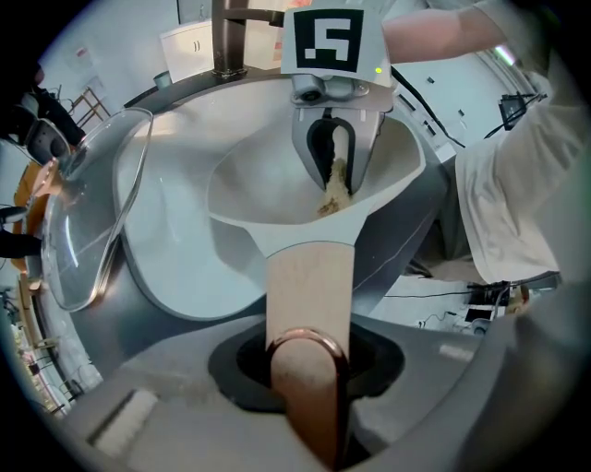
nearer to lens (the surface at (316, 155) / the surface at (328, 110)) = The surface at (328, 110).
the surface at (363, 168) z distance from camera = 0.127 metres.
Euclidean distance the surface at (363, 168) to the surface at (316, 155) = 0.054 metres.
